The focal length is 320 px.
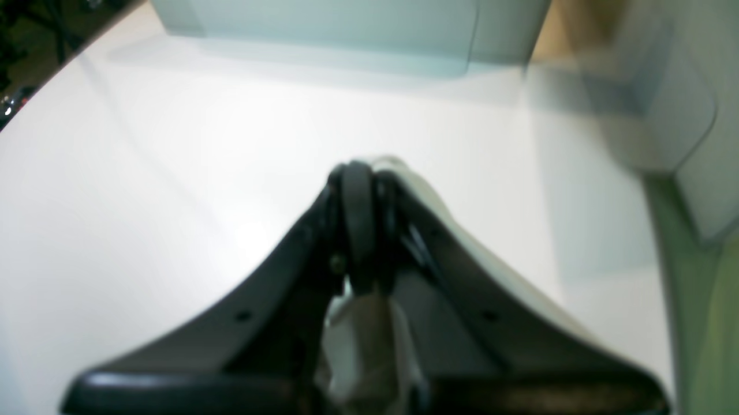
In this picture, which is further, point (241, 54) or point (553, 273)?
point (241, 54)

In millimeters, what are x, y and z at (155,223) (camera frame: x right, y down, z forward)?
(-276, 20, 403)

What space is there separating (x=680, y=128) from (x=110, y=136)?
82.2 cm

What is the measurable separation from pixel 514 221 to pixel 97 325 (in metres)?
0.480

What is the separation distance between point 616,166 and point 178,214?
0.592 meters

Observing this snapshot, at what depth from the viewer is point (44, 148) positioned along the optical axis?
490 mm

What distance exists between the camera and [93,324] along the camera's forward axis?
1.086 ft

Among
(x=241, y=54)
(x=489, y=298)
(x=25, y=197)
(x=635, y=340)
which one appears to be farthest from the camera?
(x=241, y=54)

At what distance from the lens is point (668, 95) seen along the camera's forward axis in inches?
16.98

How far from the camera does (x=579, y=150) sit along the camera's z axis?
0.452 metres

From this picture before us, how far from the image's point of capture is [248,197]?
0.417 m

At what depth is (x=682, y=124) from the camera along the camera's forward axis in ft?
1.324

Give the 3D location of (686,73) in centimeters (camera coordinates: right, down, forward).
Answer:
(41.4, -17.7, 40.7)

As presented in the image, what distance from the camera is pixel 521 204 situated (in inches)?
15.79

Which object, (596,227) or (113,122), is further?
(113,122)

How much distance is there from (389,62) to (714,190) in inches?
19.51

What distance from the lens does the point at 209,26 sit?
0.650m

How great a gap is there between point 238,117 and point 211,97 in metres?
0.084

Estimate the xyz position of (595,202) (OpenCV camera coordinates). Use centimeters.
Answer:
(28.6, -0.7, 40.0)

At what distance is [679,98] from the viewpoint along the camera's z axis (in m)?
0.411

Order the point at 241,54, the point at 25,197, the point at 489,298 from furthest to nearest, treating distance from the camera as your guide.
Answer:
the point at 241,54, the point at 25,197, the point at 489,298

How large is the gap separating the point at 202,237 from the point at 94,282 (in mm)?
125

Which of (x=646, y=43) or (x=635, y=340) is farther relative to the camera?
(x=646, y=43)
